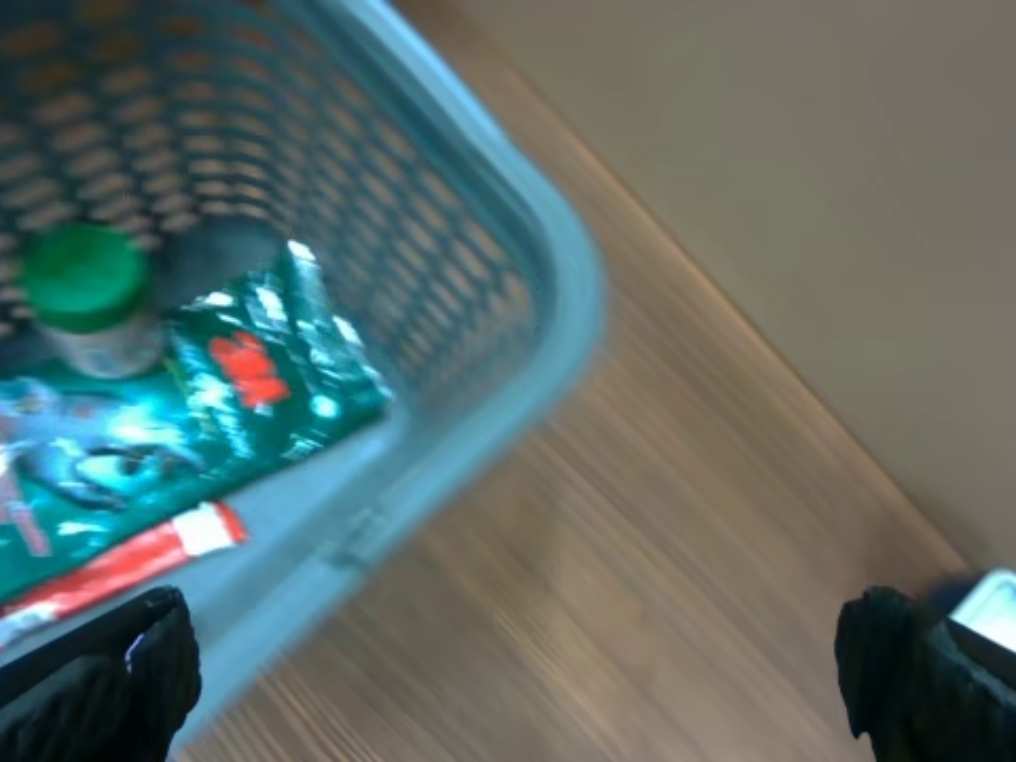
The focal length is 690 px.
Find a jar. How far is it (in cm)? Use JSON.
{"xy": [83, 267], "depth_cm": 39.3}
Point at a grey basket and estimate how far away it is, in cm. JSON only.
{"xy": [223, 125], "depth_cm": 42.5}
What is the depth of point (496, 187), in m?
0.323
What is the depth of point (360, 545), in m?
0.247
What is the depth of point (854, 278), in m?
0.562
